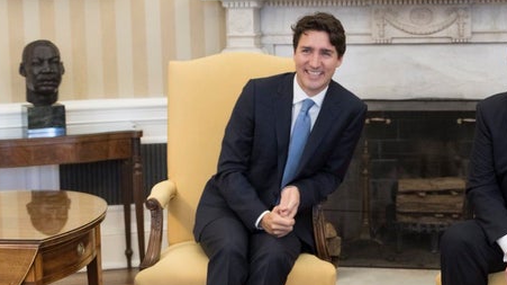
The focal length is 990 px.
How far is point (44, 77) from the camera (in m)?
5.25
